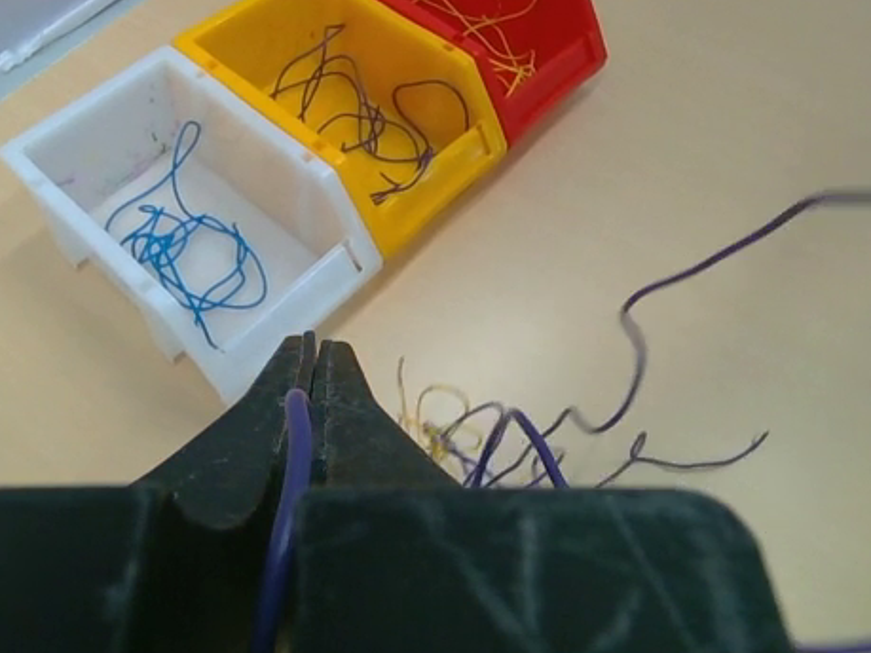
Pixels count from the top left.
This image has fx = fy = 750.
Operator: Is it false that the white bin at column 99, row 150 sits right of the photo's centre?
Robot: yes
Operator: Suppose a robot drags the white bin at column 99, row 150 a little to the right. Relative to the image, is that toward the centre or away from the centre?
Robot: toward the centre
